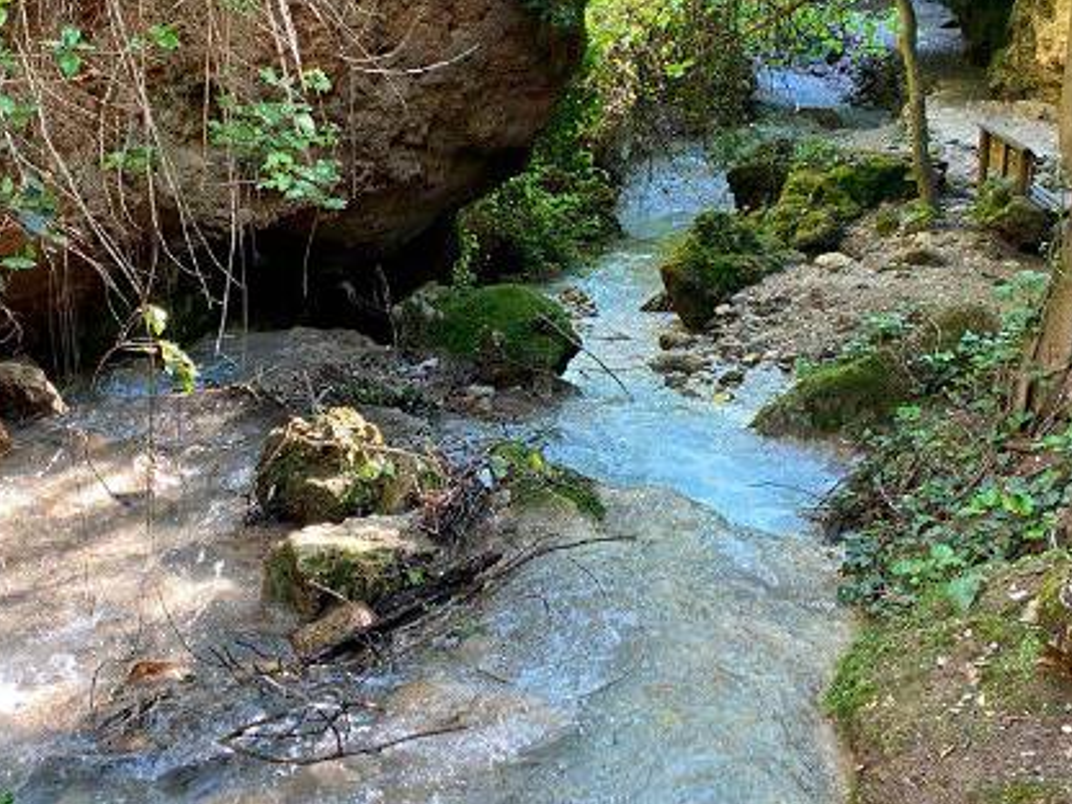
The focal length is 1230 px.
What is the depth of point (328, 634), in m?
5.012
